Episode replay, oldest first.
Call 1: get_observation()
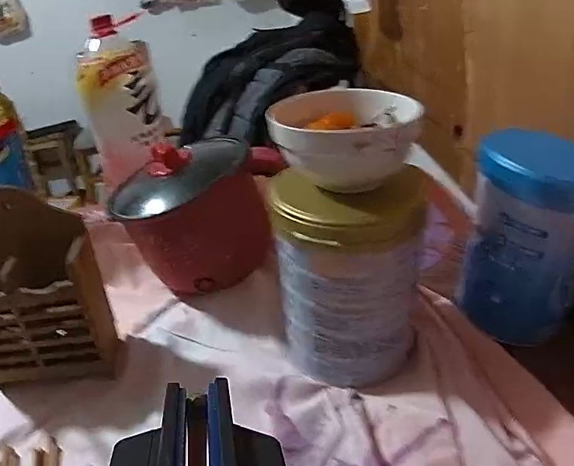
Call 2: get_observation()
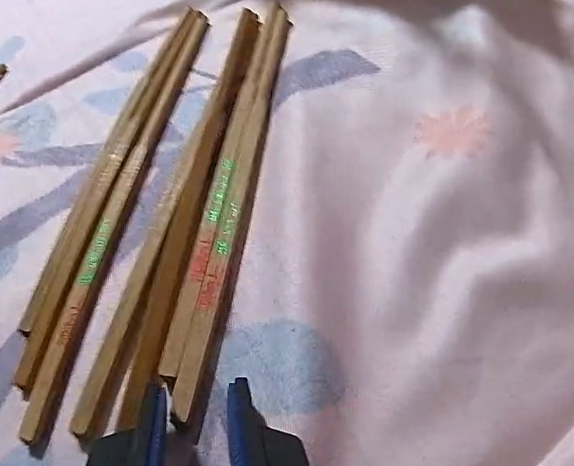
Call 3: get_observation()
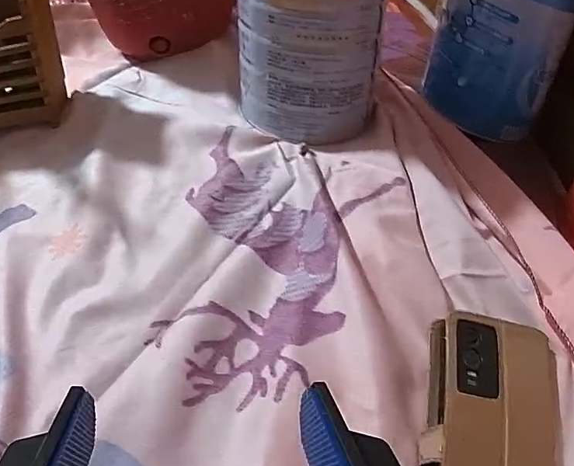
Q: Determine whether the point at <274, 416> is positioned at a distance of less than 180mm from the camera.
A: no
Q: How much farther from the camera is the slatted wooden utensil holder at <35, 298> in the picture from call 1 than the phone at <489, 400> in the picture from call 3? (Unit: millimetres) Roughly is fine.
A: 140mm
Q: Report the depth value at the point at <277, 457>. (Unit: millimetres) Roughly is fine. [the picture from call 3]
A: 228mm
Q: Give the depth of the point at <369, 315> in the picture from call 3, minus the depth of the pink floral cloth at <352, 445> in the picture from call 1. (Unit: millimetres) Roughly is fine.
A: -80mm
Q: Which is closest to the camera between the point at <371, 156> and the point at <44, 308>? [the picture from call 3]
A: the point at <44, 308>
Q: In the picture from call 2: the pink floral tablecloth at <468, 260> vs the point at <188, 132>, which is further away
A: the point at <188, 132>
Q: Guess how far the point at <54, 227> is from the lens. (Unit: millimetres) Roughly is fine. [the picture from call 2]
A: 165mm
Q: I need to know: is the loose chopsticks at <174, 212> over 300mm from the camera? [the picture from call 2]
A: no
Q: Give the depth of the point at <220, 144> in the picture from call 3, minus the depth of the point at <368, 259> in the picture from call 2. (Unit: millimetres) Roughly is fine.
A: 255mm
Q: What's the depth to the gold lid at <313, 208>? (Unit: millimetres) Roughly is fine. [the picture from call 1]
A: 355mm
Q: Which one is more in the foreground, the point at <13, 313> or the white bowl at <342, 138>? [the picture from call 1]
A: the white bowl at <342, 138>
